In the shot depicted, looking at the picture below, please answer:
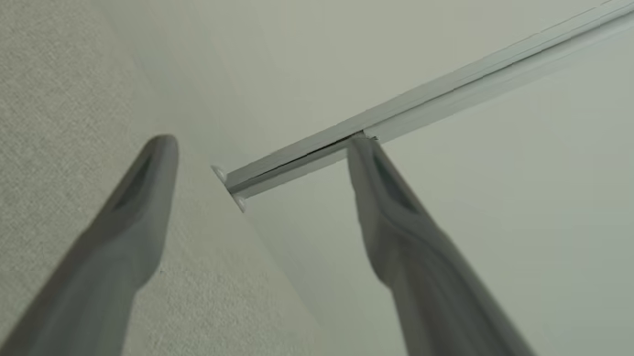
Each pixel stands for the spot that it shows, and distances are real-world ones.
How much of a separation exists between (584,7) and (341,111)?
381 mm

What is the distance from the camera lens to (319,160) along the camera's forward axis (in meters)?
0.770

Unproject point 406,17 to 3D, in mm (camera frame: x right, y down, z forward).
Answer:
(131, -234, 642)

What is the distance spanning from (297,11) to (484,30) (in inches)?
10.88

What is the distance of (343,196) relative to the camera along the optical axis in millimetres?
801

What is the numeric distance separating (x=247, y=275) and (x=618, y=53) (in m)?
0.643

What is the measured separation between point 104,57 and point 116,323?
333 mm

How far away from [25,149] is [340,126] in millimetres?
549

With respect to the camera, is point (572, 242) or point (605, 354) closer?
point (572, 242)

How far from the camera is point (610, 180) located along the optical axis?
2.604 ft

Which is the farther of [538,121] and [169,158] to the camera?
[538,121]

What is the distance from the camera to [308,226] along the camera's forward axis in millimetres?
841

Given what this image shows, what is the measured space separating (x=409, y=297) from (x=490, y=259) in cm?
87.2

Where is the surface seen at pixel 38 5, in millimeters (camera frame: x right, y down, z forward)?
(-195, -120, 283)

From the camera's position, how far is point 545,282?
0.912 m

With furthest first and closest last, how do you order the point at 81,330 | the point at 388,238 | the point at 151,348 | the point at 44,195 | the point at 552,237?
the point at 552,237
the point at 151,348
the point at 44,195
the point at 388,238
the point at 81,330

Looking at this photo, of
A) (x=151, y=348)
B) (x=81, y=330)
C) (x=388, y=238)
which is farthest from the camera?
(x=151, y=348)

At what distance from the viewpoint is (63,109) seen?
266 millimetres

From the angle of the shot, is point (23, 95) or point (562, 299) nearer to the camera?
point (23, 95)

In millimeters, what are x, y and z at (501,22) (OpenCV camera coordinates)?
(270, -228, 651)

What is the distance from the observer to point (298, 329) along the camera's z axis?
0.488 m

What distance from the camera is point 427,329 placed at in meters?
0.071

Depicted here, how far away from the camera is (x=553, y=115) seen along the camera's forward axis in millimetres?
732
